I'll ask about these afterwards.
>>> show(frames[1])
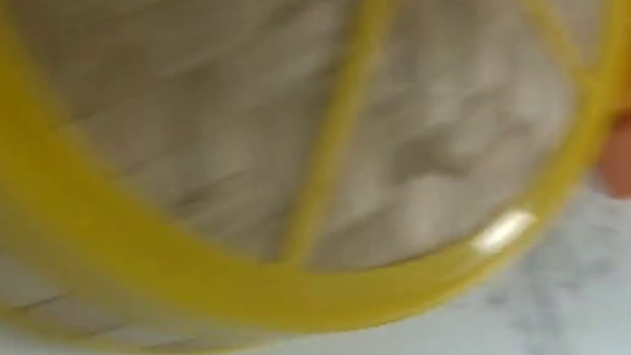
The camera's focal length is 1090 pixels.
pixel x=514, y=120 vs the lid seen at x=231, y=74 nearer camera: the lid seen at x=231, y=74
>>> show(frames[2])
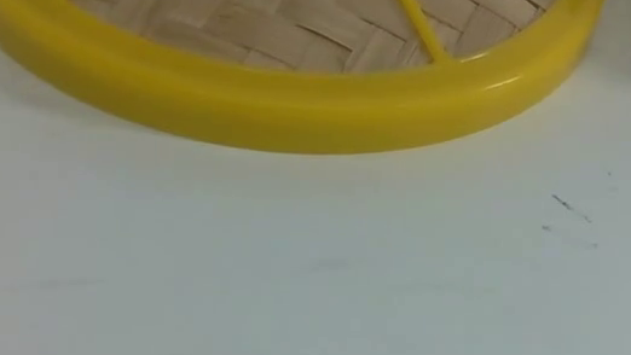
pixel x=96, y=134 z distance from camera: 0.315 m
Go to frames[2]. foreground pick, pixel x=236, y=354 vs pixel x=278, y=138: pixel x=236, y=354
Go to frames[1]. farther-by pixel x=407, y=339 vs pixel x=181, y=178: 0.131 m
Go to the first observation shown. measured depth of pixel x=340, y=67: 0.256 m
